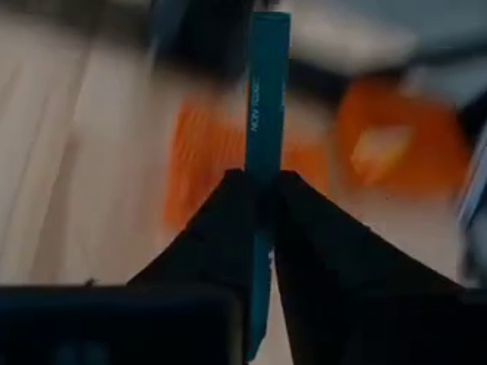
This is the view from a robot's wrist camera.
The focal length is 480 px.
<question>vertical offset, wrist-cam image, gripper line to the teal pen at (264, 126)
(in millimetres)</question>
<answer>18 mm up</answer>
